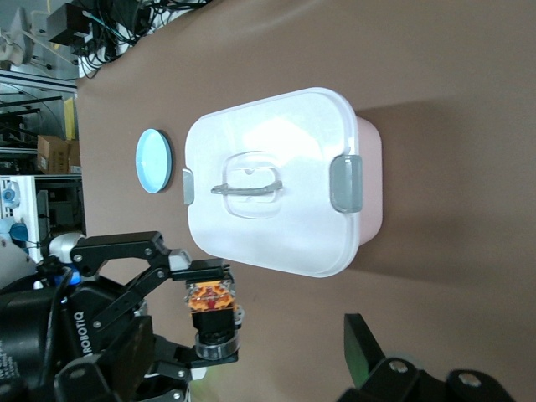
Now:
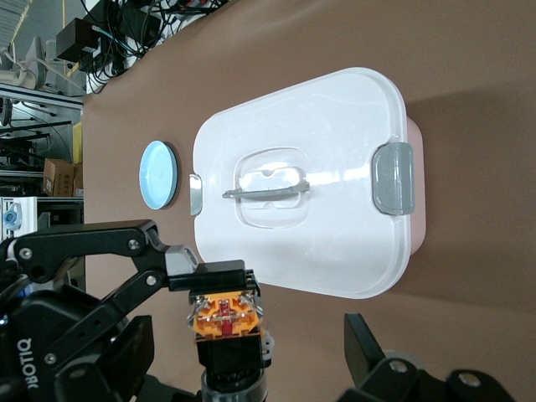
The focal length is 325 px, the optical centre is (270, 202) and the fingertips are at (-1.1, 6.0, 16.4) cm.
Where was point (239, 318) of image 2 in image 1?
[219, 298]
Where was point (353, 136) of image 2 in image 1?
[315, 146]
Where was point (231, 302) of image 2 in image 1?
[214, 287]
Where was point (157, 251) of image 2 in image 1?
[163, 255]
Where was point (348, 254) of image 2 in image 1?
[312, 242]
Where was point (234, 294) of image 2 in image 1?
[215, 282]
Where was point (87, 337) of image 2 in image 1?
[120, 311]
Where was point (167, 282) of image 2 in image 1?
[171, 275]
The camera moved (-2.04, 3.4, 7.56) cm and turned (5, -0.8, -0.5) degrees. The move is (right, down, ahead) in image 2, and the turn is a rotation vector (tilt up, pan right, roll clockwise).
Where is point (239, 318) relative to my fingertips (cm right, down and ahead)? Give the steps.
Same point in image 1: (219, 298)
Lens distortion: small
Without the rotation = (219, 298) rotated by (-5, 0.8, 0.5) degrees = (221, 329)
Disparity in x = 221 - 239 = -18 px
Pixels from centre = 221 - 270 = -49 px
Depth = (focal length * move right - pixels from centre * move ahead) / disparity = (325 * (-2.04) - (-49) * 7.56) / (-18) = (-663 - (-370.44)) / (-18) = -292.56 / (-18) = 16.3 cm
Right of the camera = (x - centre x) * depth / focal length = (239 - 270) * 16.3 / 325 = -1.6 cm
Down from the camera = (y - centre y) * depth / focal length = (318 - 202) * 16.3 / 325 = 5.8 cm
From the fingertips = (right, down, depth) - fingertips = (-1.6, 5.8, 16.3) - (-1.1, 6.0, 16.4) = (-0.5, -0.2, -0.1) cm
Between the fingers? yes
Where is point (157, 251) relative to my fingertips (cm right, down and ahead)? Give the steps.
Same point in image 1: (163, 255)
Lens distortion: small
Without the rotation = (163, 255) rotated by (-5, 0.8, 0.5) degrees = (166, 283)
Disparity in y = 283 - 251 = 32 px
Pixels from centre = 283 - 202 = 81 px
Depth = (focal length * move down - pixels from centre * move ahead) / disparity = (325 * 3.4 - 81 * 7.56) / 32 = (1105 - 612.36) / 32 = 492.64 / 32 = 15.4 cm
Right of the camera = (x - centre x) * depth / focal length = (157 - 270) * 15.4 / 325 = -5.4 cm
Down from the camera = (y - centre y) * depth / focal length = (251 - 202) * 15.4 / 325 = 2.3 cm
From the fingertips = (right, down, depth) - fingertips = (-5.4, 2.3, 15.4) - (-1.1, 6.0, 16.4) = (-4.3, -3.7, -1.0) cm
Between the fingers? no
